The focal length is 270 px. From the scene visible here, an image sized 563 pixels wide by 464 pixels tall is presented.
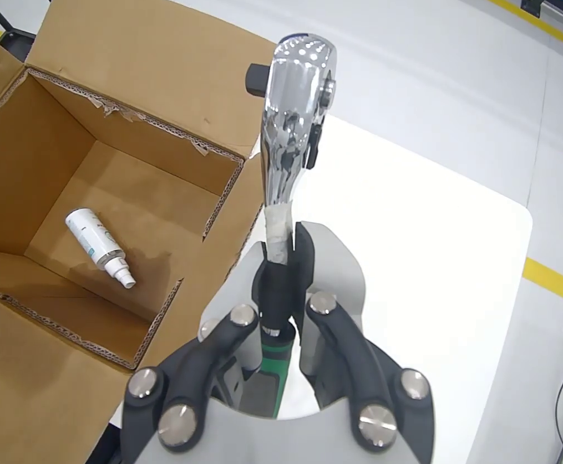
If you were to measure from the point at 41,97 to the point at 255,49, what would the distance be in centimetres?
28.8

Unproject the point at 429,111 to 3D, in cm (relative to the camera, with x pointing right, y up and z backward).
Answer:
(69.2, 55.9, -120.6)

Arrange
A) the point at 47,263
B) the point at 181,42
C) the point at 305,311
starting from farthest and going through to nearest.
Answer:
the point at 47,263
the point at 181,42
the point at 305,311

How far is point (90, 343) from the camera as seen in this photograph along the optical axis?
245 mm

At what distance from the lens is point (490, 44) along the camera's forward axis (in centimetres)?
135.5

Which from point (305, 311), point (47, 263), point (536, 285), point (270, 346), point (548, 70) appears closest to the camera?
point (305, 311)

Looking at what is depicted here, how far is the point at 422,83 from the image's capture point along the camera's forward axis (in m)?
1.244

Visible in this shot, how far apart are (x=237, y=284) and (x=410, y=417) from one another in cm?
6.6

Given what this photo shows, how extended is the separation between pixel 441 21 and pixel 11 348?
2051 mm

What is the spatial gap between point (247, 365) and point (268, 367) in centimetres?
3.7

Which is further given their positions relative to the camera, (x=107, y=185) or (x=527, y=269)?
(x=527, y=269)

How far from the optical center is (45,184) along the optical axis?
15.62 inches

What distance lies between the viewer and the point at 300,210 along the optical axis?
1.454ft

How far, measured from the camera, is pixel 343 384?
70 millimetres

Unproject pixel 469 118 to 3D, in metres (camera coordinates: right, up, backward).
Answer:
(0.897, 0.537, -1.210)

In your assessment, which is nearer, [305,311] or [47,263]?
[305,311]

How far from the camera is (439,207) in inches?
17.77

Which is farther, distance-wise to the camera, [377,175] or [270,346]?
[377,175]

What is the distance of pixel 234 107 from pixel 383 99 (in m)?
1.160

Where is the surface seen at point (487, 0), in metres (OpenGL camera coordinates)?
(1.254, 1.414, -1.443)

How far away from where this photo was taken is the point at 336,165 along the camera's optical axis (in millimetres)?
462

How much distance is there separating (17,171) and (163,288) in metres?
0.251

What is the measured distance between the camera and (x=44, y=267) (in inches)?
15.69
